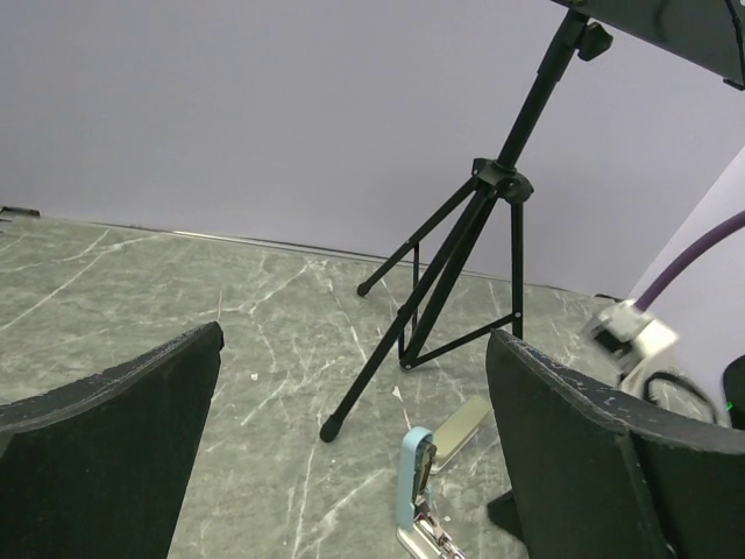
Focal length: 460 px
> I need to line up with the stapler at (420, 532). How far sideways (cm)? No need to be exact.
It's 5 centimeters to the right.
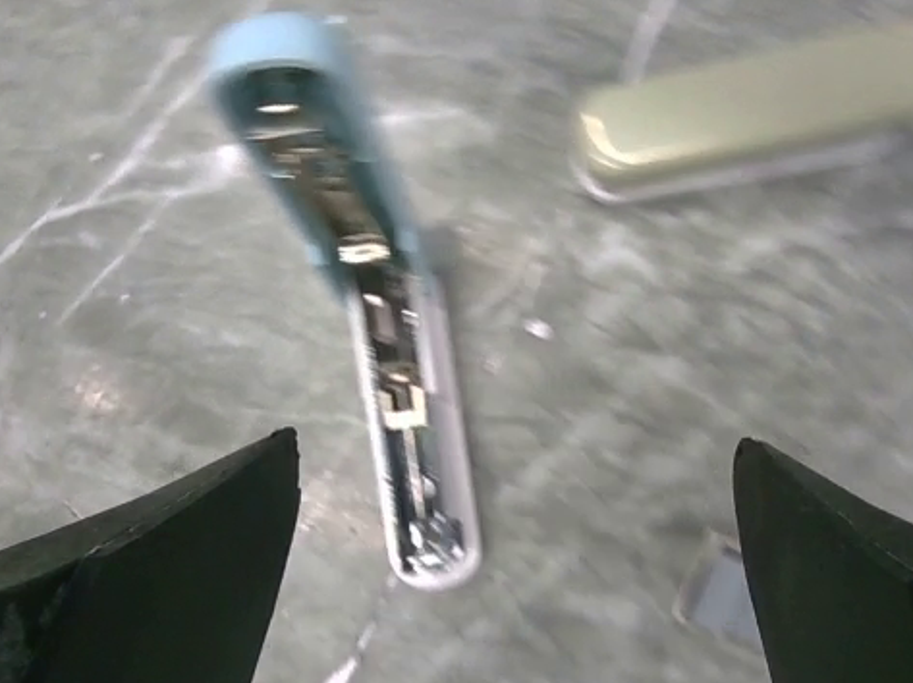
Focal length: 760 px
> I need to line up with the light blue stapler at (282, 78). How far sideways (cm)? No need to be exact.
It's 5 centimeters to the left.
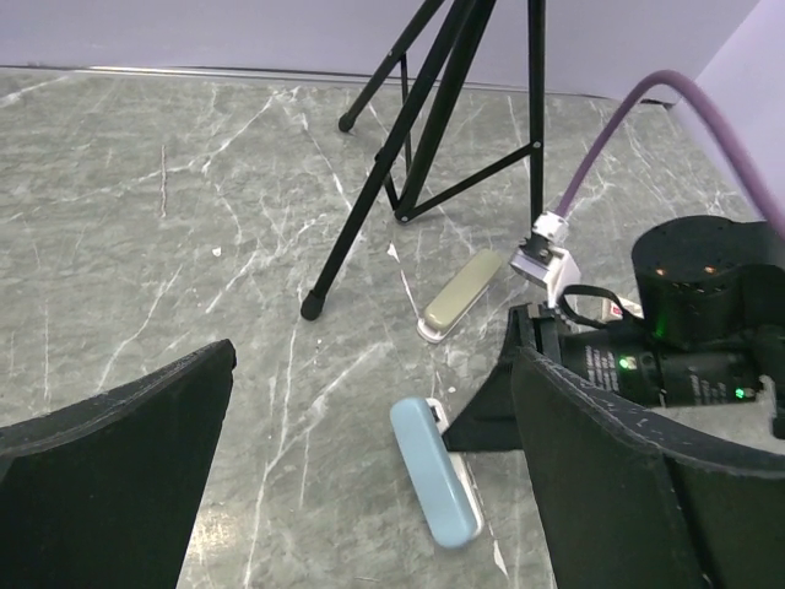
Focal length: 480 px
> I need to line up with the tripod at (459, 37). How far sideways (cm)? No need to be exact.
It's 5 centimeters to the right.
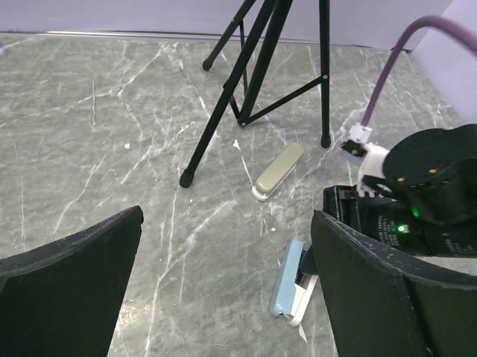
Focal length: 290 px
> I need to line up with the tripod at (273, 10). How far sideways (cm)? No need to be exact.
It's 4 centimeters to the right.
